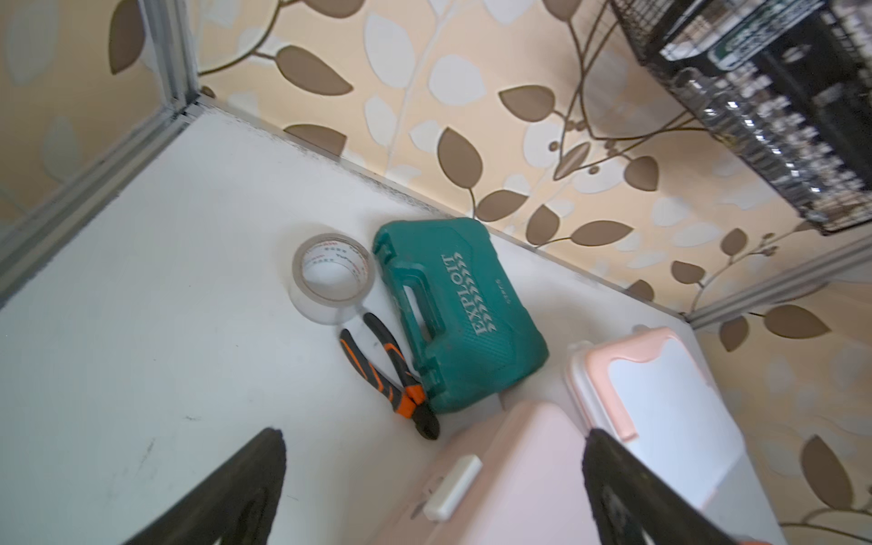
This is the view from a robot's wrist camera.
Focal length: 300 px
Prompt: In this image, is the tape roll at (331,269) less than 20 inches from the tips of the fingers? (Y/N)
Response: Y

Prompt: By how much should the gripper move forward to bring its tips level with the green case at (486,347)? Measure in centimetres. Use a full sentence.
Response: Only counting the approach direction, the green case at (486,347) is forward of the fingertip plane by 24.1 centimetres.

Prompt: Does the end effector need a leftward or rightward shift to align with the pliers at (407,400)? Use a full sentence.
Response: To center on the pliers at (407,400), the arm must translate left.

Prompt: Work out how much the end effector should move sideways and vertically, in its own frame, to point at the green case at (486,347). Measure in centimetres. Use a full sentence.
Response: Aligning the claw with the green case at (486,347) in the tool frame takes 6.5 centimetres right and 16.6 centimetres down.

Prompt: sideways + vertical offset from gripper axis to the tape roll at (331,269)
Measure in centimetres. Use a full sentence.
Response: The in-plane displacement from the gripper axis to the tape roll at (331,269) amounts to 13.8 centimetres left and 9.4 centimetres down.

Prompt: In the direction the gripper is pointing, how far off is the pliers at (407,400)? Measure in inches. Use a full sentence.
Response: In the pointing direction, the distance still to close between the jaws and the pliers at (407,400) is 7.3 inches.

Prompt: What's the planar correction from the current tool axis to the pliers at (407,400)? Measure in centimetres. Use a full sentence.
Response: To line the gripper up with the pliers at (407,400) in its own frame, it should move 3.1 centimetres left and 19.2 centimetres down.

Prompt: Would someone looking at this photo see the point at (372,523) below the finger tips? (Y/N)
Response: Y.

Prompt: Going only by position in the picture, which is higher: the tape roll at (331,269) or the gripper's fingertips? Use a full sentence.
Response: In the picture, the tape roll at (331,269) appears higher than the gripper's fingertips.

